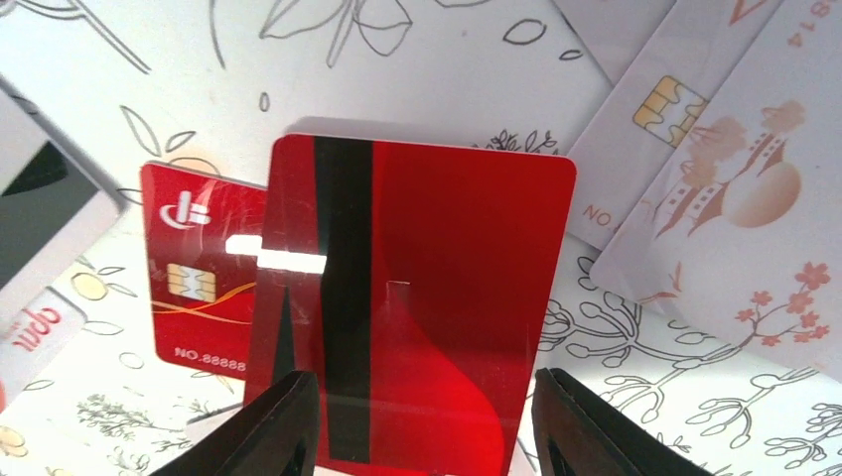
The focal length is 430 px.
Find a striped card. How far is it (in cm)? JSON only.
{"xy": [436, 248], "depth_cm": 8.5}
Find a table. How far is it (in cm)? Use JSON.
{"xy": [418, 68], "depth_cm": 7.3}
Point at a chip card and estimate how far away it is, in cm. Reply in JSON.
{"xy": [193, 288], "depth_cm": 9.8}
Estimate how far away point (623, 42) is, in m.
0.069
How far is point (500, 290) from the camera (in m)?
0.088
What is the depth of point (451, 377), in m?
0.099
